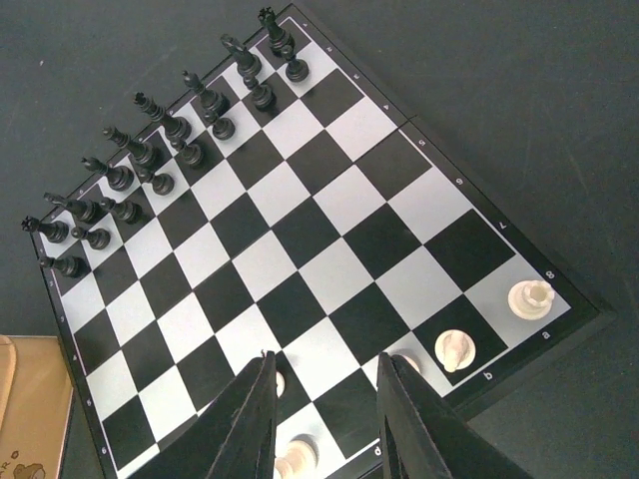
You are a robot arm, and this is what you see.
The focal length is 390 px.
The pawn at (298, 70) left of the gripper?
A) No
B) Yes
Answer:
B)
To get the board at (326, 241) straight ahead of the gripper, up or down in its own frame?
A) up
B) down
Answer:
B)
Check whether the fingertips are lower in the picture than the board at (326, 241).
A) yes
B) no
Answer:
A)
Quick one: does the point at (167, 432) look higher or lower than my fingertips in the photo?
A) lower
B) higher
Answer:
A)
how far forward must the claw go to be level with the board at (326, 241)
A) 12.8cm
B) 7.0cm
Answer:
A)
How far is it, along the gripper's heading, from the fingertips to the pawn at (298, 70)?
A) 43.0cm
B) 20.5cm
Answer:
B)
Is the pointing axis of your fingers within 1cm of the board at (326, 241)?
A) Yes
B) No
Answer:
B)
